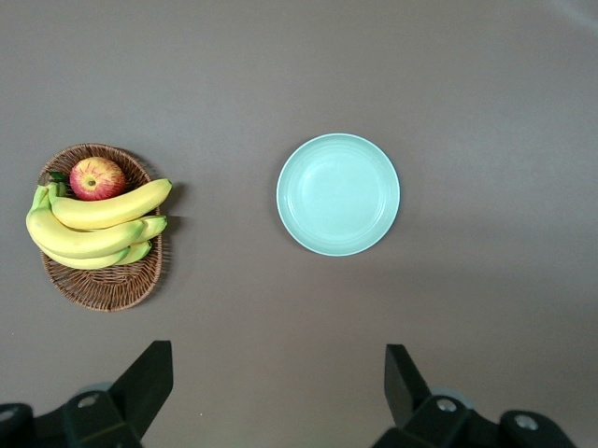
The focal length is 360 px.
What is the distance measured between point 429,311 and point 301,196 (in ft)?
0.995

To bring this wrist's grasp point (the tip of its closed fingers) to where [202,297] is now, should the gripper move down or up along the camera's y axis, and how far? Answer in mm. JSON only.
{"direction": "down", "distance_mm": 61}

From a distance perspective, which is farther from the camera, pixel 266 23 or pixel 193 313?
pixel 193 313

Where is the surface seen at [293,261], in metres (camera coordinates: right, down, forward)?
(-0.014, 0.058, 0.629)

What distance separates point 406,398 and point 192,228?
0.555 m

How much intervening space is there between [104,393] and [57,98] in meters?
0.647

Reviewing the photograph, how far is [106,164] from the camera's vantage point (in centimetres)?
55.1

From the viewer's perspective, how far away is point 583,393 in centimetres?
65.8

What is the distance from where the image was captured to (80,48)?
1.900ft

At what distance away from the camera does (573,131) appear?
1.934ft

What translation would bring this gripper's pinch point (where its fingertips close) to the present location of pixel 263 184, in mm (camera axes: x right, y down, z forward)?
(-53, -136, 446)

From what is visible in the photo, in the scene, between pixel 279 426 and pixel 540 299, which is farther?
pixel 279 426

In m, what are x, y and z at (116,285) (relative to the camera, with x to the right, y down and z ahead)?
(-0.326, 0.100, 0.633)

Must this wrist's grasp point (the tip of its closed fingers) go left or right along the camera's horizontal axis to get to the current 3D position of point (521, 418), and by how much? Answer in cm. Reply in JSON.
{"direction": "right", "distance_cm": 7.0}

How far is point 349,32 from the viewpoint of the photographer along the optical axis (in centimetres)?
57.1

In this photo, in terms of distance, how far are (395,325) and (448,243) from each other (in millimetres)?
172

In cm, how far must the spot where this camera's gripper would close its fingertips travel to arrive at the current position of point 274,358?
52.4

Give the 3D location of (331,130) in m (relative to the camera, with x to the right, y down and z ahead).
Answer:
(0.048, -0.161, 0.595)

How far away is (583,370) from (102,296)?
86.9 cm

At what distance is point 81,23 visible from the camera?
1.881 feet

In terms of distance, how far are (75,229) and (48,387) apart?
0.351 metres

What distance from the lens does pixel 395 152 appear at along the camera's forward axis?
0.599m

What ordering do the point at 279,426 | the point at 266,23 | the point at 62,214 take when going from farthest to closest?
the point at 279,426, the point at 266,23, the point at 62,214

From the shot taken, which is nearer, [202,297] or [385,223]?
[385,223]

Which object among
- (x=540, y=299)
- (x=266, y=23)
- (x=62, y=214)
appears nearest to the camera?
(x=62, y=214)

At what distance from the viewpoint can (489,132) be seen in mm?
592

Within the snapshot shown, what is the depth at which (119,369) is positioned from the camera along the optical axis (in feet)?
2.184
